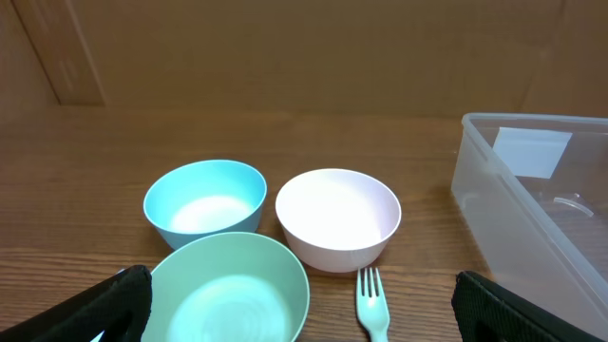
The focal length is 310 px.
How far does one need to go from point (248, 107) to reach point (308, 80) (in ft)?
0.42

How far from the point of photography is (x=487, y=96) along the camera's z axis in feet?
1.85

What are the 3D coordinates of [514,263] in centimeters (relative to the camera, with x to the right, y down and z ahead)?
(17.0, 7.4, 24.8)

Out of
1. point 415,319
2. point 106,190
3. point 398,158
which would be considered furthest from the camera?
point 398,158

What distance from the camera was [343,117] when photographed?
0.58 meters

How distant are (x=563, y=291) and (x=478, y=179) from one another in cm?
13.6

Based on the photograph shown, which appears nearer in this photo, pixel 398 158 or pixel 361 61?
pixel 398 158

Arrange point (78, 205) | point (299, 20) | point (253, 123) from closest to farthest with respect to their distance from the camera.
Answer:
point (78, 205) < point (299, 20) < point (253, 123)

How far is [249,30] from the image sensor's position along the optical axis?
1.714 ft

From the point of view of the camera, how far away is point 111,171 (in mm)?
423

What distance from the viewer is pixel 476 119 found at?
0.34m

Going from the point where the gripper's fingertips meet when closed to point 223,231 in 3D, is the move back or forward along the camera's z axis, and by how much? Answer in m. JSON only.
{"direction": "forward", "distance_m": 0.170}

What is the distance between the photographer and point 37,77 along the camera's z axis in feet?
1.92

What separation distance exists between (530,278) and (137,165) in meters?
0.46

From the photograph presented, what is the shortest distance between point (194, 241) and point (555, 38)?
62.9 centimetres

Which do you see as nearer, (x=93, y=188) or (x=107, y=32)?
(x=93, y=188)

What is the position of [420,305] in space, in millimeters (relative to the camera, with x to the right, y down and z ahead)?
(97, 112, 258)

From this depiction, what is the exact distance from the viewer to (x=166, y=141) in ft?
1.64

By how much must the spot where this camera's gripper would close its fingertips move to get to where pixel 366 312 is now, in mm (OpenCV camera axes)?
(50, 78, 149)

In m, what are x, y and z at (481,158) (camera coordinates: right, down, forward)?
(0.168, -0.013, 0.294)

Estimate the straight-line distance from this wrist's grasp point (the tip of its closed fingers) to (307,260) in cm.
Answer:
18.7

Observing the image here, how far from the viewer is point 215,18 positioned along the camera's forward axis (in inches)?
20.24

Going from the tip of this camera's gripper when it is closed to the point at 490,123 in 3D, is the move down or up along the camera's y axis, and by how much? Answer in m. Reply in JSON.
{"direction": "up", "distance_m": 0.088}

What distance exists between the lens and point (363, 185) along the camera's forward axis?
1.096ft

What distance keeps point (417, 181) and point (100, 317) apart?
0.39 m

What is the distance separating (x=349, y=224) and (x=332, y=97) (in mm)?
317
